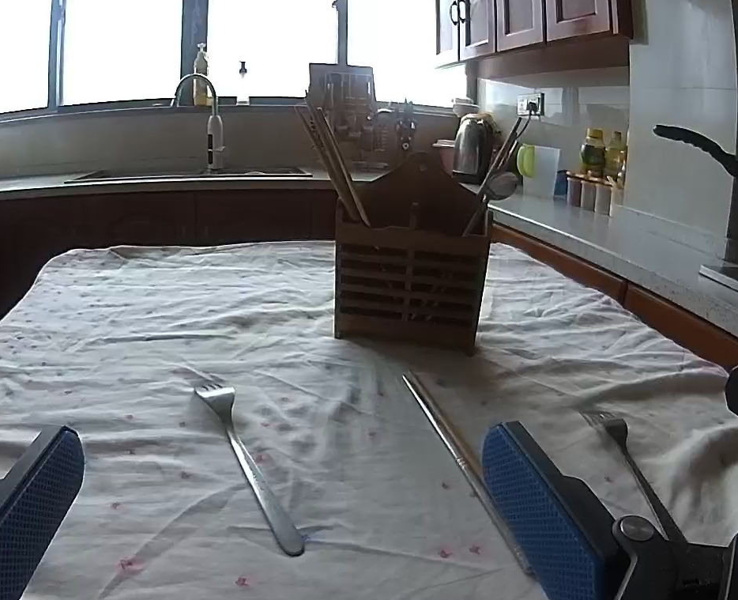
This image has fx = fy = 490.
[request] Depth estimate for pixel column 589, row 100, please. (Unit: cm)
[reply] 155.7
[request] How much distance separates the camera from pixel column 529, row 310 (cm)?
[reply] 64.7
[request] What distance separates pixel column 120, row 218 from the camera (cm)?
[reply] 139.9
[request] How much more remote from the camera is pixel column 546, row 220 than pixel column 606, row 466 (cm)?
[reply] 81.6
